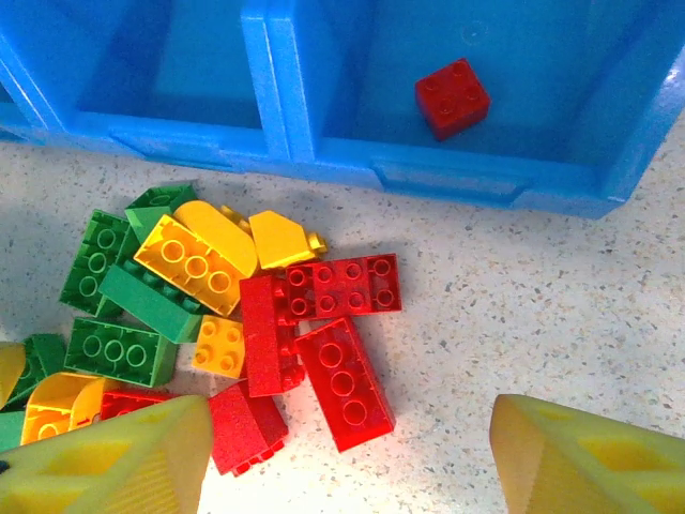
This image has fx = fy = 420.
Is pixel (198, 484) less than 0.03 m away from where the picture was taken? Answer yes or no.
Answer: No
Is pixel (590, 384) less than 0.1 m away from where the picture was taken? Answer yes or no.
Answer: No
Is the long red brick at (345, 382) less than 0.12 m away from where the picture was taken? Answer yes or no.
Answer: No
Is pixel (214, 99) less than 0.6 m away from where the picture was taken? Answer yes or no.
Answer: Yes
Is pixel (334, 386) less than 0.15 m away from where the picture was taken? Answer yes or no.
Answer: No
